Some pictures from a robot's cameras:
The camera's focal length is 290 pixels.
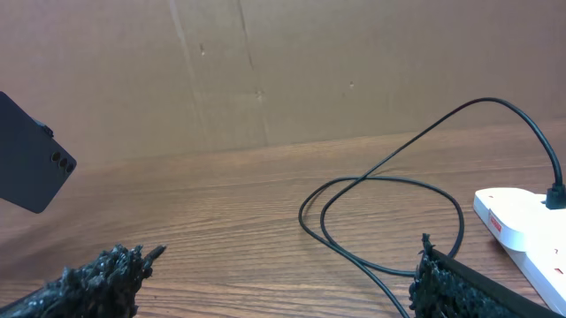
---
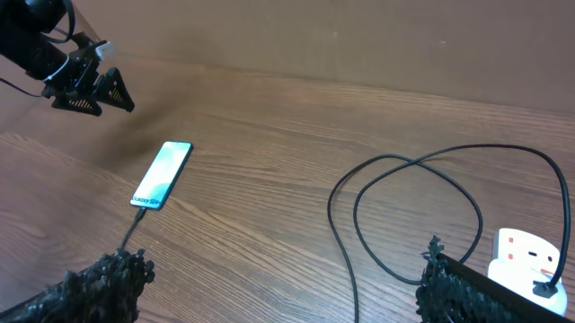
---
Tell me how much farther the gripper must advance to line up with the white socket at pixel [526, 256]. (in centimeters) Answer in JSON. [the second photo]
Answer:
{"value_cm": 20.6}
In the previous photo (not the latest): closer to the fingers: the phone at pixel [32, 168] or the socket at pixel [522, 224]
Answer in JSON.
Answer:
{"value": "socket"}
